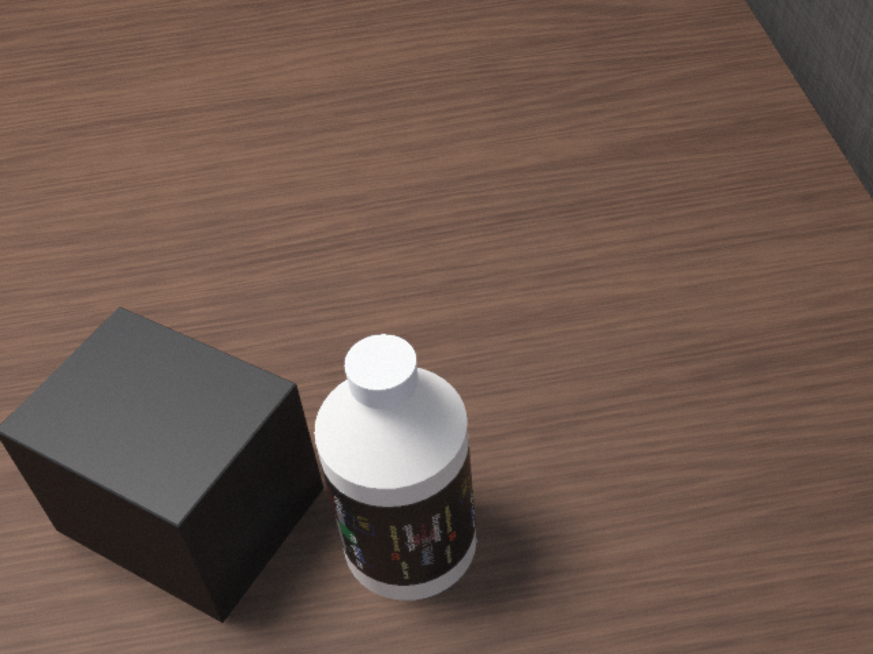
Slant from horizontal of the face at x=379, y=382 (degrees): 2
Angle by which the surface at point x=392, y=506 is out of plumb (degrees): 1
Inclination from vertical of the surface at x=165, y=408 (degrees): 90
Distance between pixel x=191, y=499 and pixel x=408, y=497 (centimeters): 9.6
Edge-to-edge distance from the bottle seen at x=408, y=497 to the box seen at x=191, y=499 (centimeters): 2.3
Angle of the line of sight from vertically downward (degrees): 42
